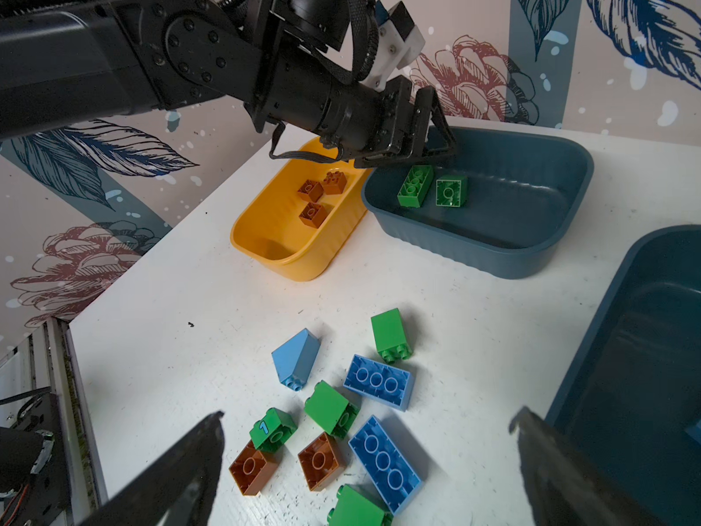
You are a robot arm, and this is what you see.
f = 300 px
(1) If you measured from the camera, would the yellow plastic tub at x=272, y=212 or the green lego at x=272, y=430 be closer?
Solution: The green lego
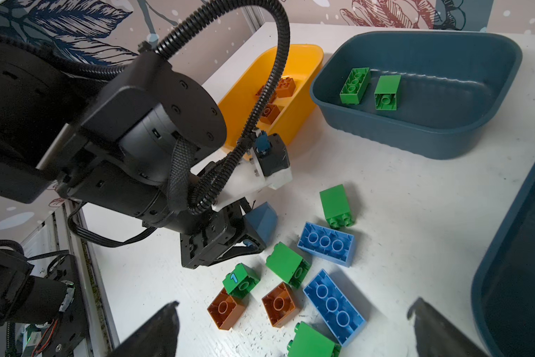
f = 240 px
(2) If you measured from the camera, would the green brick at x=285, y=262 or the green lego at x=313, y=350 be closer?
Solution: The green lego
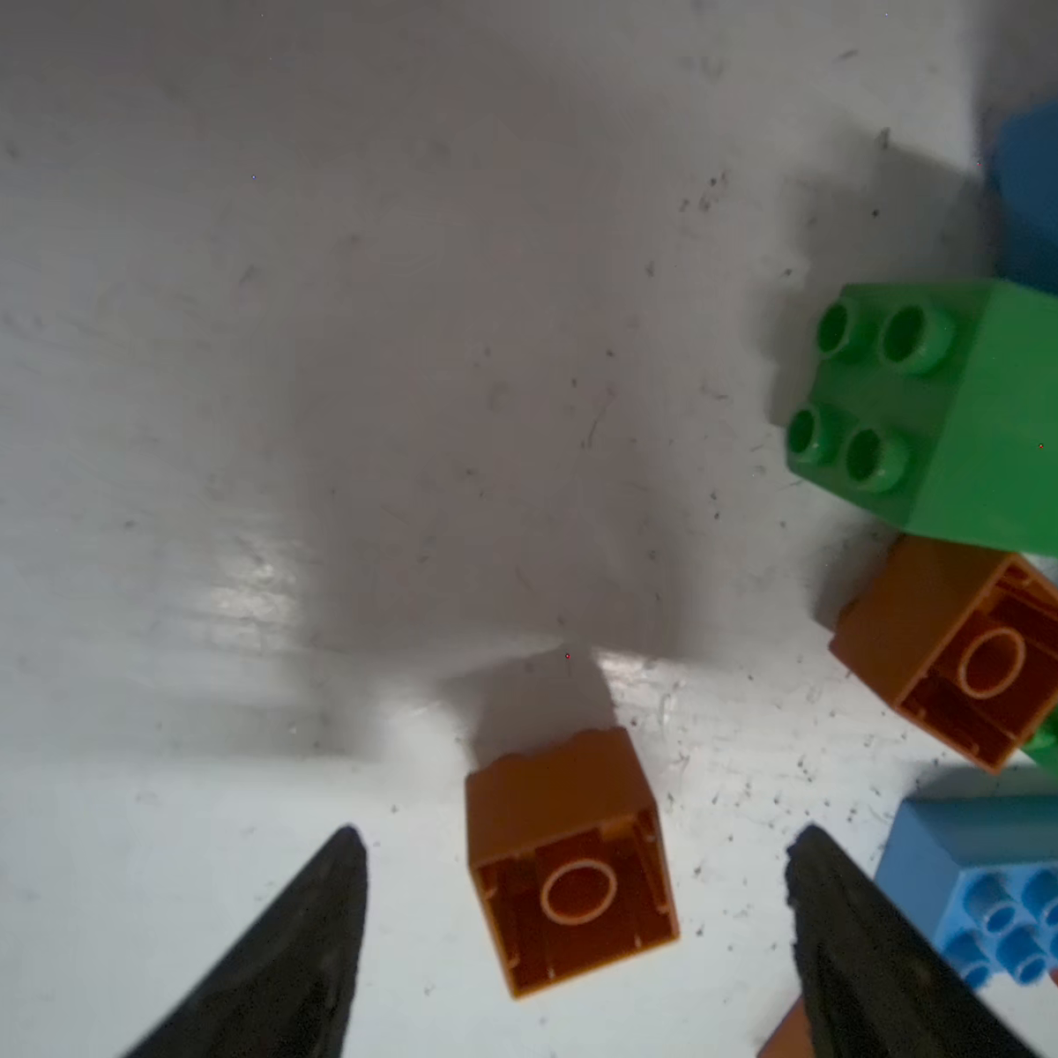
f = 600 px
(3) If you measured from the camera, would the brown-orange lego at x=562, y=817 or the green lego at x=992, y=409 be closer?
Solution: The green lego
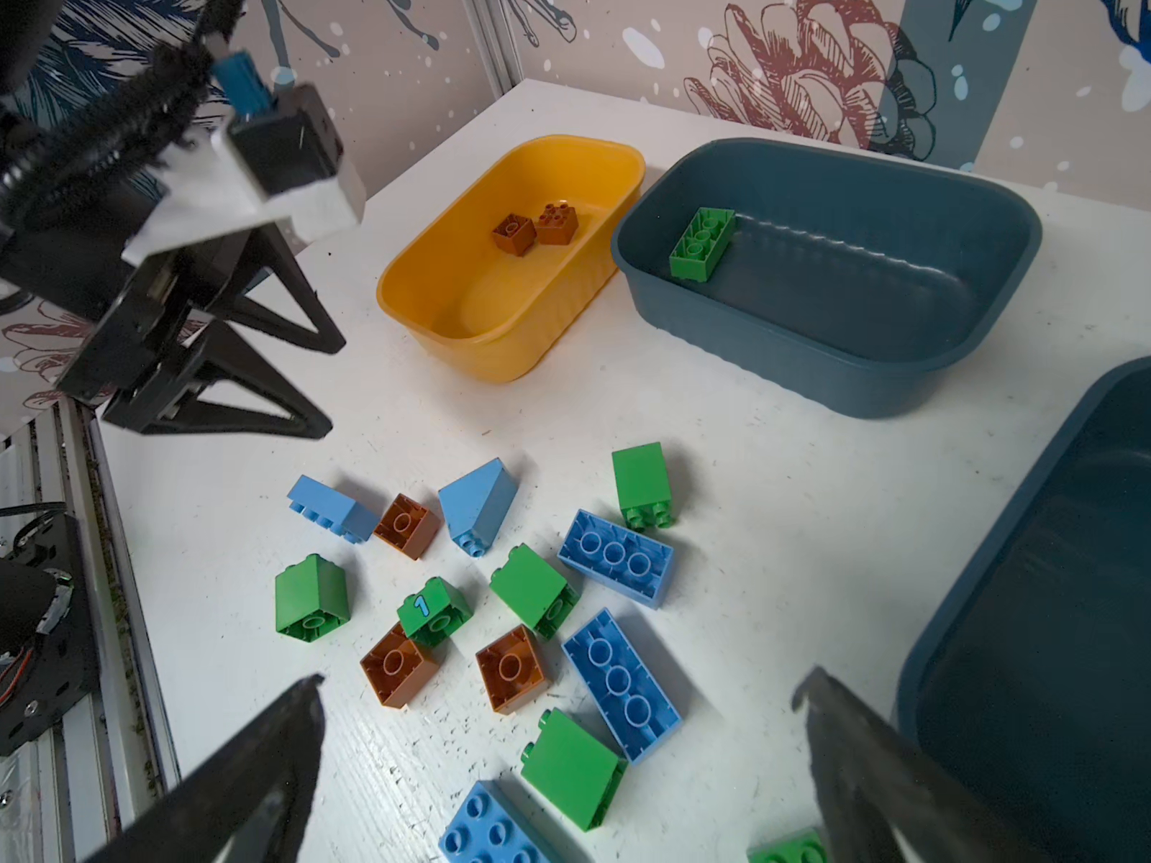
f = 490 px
(4) If you measured from the camera, would the yellow plastic tub at x=484, y=303 or the green lego at x=570, y=768 be closer?
Solution: The green lego
